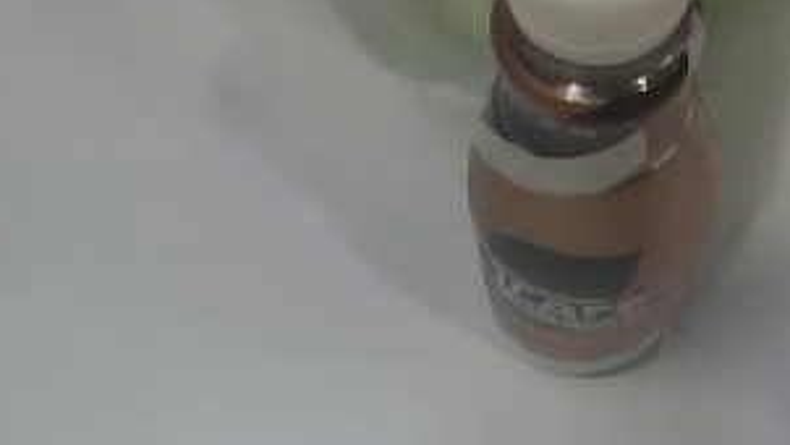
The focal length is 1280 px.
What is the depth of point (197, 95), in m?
0.38
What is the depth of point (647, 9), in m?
0.21
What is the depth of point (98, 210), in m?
0.37
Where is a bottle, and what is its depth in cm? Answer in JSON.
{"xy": [592, 171], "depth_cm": 25.0}
